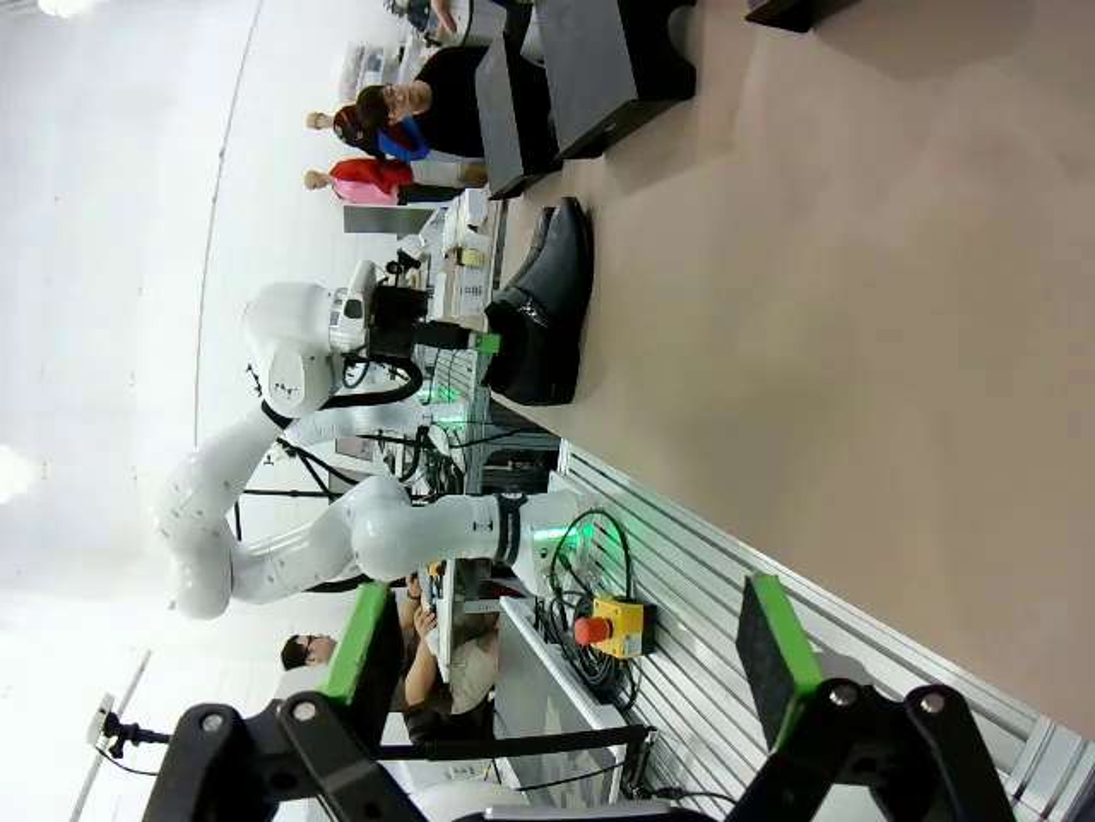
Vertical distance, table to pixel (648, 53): 0.052 m.
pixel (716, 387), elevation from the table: 0.000 m.
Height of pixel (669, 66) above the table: 0.028 m.
